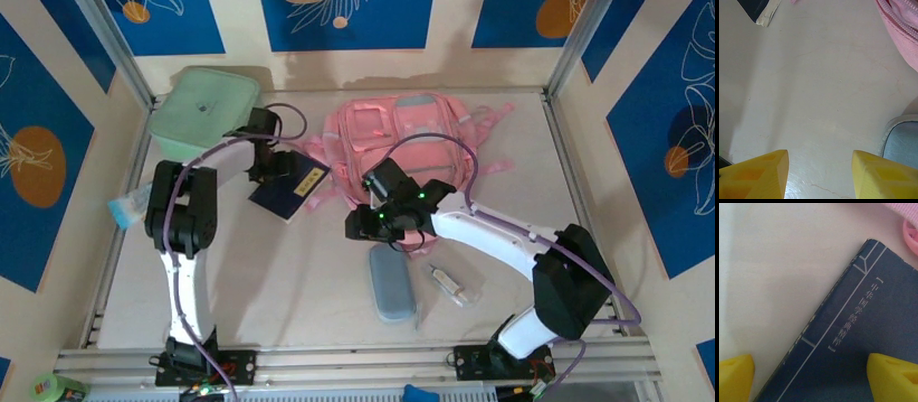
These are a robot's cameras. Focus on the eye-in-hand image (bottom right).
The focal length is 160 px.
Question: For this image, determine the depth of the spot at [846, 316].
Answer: It's 92 millimetres away.

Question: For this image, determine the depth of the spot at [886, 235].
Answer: It's 98 millimetres away.

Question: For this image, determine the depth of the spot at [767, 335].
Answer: It's 91 millimetres away.

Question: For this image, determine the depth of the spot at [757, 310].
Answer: It's 89 millimetres away.

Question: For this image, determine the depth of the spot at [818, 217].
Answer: It's 91 millimetres away.

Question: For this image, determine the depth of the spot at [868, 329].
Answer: It's 93 millimetres away.

